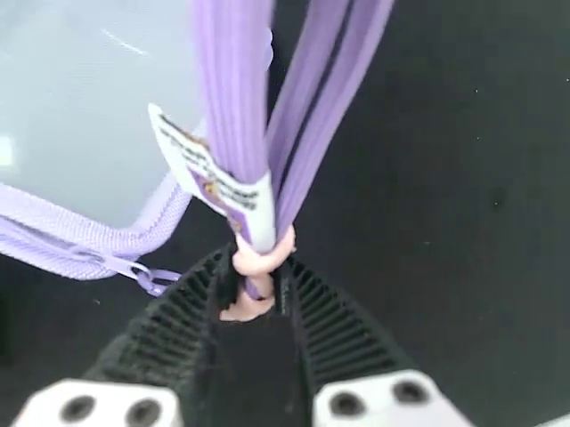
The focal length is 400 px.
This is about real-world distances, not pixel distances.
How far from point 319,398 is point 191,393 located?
0.025 meters

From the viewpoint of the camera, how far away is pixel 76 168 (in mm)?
252

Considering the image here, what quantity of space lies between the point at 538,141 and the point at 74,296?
37.9 cm

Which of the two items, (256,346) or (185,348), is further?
(256,346)

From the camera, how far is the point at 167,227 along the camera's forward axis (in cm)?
26.2

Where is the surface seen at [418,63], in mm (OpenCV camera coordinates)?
(110, -116, 323)

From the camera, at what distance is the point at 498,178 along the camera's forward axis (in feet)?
1.100

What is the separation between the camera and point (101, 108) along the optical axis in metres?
0.258

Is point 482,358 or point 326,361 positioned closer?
point 326,361

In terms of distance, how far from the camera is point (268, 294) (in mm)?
123

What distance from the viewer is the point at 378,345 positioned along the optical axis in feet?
0.293

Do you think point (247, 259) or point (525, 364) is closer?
point (247, 259)

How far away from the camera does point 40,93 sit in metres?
0.249

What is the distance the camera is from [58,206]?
246 millimetres

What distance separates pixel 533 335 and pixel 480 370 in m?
0.058

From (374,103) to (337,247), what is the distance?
115mm

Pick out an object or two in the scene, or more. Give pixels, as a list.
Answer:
- paper tag (209, 183)

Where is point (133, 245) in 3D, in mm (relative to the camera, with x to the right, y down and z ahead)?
(-92, 23, 254)
